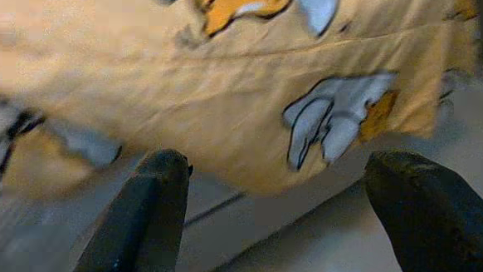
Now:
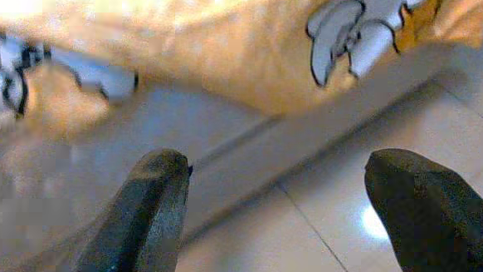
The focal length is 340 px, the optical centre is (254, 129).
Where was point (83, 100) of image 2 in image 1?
[68, 165]
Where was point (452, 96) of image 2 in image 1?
hidden
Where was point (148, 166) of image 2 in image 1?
on the gripper
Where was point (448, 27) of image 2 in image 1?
[402, 121]
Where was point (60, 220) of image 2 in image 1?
out of view
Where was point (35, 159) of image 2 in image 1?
[6, 218]
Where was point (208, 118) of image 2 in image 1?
hidden
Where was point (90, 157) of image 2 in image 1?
[61, 220]
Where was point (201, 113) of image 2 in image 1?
hidden
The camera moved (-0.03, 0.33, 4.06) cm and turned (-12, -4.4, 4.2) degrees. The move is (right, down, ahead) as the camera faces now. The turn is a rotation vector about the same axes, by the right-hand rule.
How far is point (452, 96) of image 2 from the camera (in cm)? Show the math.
Same point in image 1: hidden, so can't triangulate
Depth by eye: about 86.7 cm
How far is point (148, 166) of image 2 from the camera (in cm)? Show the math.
Same point in image 1: it moves with the camera, so can't triangulate
Depth by eye: about 8.5 cm
